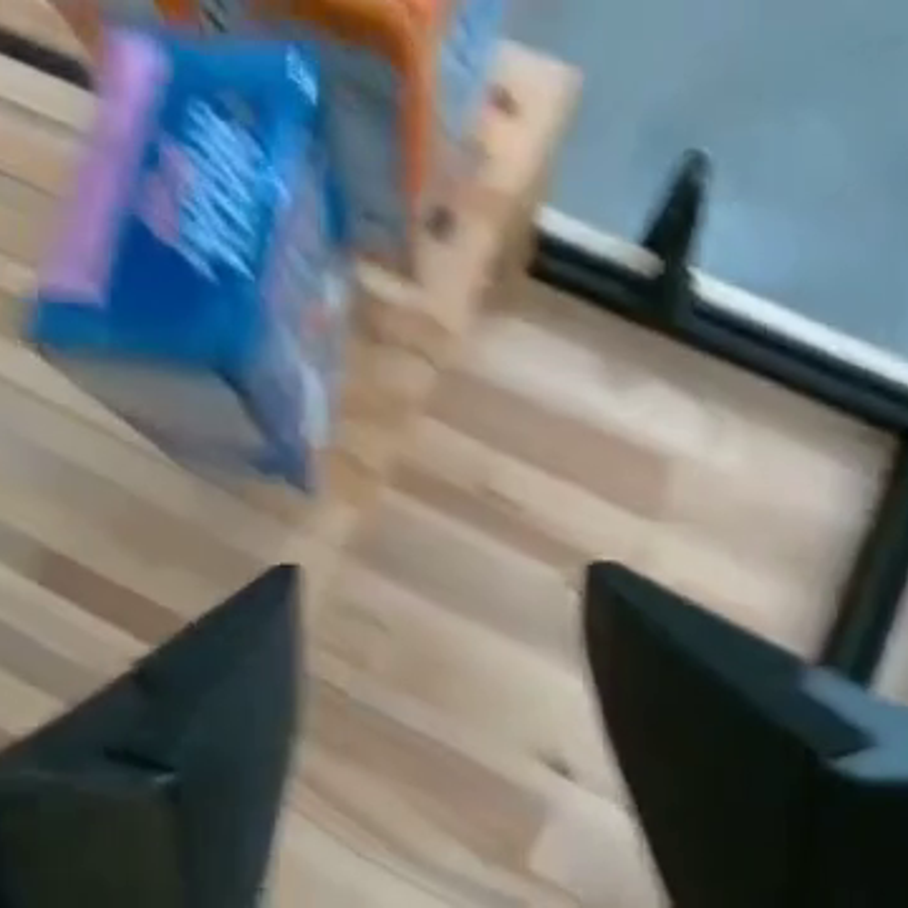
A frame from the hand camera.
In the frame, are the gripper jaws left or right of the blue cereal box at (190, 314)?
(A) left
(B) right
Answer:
(B) right
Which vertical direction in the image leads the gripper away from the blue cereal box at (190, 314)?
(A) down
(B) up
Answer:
(A) down
